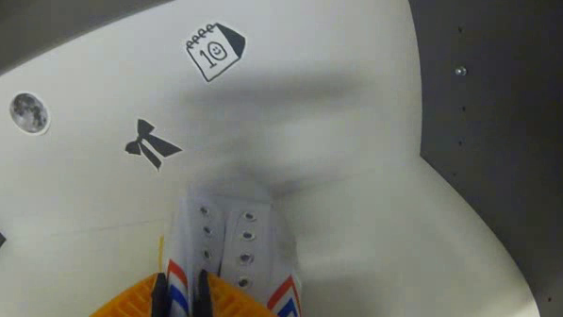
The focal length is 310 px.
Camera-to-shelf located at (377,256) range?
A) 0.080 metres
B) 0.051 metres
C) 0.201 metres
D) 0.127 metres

C)

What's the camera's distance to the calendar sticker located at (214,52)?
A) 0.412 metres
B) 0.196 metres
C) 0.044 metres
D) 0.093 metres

B)

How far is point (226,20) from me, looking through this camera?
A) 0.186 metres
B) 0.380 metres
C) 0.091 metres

A)

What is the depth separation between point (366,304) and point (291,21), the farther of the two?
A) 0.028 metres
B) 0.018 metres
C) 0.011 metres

A)

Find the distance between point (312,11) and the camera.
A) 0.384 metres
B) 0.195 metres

B)

